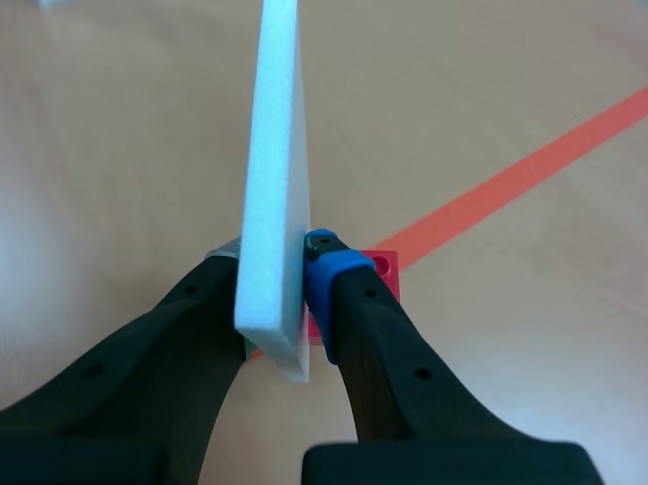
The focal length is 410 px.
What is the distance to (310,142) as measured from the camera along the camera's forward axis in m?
0.263

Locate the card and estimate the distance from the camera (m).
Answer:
[275, 167], 0.084 m

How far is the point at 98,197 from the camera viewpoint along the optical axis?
232 mm

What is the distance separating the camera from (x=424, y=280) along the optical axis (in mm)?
218

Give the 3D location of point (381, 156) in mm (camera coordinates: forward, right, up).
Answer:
(261, 37, 55)

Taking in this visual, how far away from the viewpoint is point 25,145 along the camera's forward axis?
247mm

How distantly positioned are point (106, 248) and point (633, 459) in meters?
0.274

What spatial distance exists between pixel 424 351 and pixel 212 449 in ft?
0.456

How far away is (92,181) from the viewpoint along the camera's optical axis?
9.32 inches

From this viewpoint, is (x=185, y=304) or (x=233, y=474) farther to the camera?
(x=233, y=474)

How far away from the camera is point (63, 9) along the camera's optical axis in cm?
31.3

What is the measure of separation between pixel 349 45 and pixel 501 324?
0.236m

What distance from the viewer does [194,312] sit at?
0.283ft

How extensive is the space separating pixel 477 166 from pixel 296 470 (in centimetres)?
20.5

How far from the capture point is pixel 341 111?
278 millimetres

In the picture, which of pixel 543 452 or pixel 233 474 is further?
pixel 233 474

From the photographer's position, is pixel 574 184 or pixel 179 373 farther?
pixel 574 184

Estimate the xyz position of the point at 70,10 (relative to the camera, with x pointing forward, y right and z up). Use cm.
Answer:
(31.3, -19.7, 18.0)
